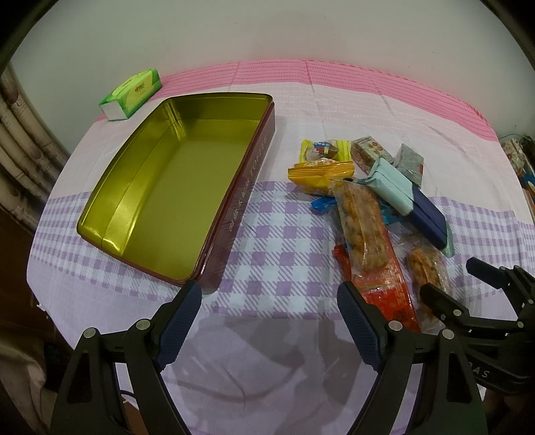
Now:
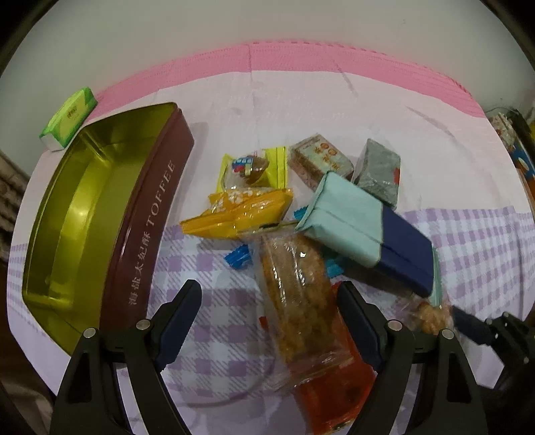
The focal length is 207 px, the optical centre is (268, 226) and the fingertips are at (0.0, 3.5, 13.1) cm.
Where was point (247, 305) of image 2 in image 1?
[323, 240]
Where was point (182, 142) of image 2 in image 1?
[271, 125]
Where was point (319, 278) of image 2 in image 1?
[377, 214]
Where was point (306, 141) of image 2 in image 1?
[362, 139]
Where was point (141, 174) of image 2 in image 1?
[251, 137]
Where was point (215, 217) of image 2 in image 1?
[312, 170]
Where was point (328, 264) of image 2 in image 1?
[380, 212]
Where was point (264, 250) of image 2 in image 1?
[348, 190]
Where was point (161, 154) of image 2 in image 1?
[262, 129]
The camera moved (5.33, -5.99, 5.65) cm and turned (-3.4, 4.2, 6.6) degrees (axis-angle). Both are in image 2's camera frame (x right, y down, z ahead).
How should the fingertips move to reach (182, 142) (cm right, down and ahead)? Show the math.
Same point in image 1: (271, 125)
Lens distortion: too large to triangulate
Depth by eye: about 16.6 cm
Right of the camera: about -7.9 cm
Down from the camera: about -7.7 cm
Offset = (right, down, depth) - fingertips = (-7.9, -7.7, 16.6) - (0.0, 3.5, 13.1) = (-7.9, -11.2, 3.5) cm
Between the fingers? no
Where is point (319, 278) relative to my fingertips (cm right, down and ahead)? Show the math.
Same point in image 1: (377, 214)
Lens distortion: large, but it has little effect on this depth
Corrected for the turn = (377, 214) rotated by (3.4, -4.2, -6.6) degrees = (356, 191)
Parallax in y = 191 - 278 = -87 px
Pixels from centre = 191 - 226 = -35 px
Depth = (focal length * move down - pixels from centre * move ahead) / parallax = (207 * (-5.99) - (-35) * 5.65) / (-87) = (-1239.93 - (-197.75)) / (-87) = -1042.18 / (-87) = 12.0 cm
Right of the camera: about 3.1 cm
Down from the camera: about 3.1 cm
Offset = (right, down, depth) - fingertips = (3.1, 3.1, 12.0) - (0.0, 3.5, 13.1) = (3.1, -0.4, -1.1) cm
Between the fingers? maybe
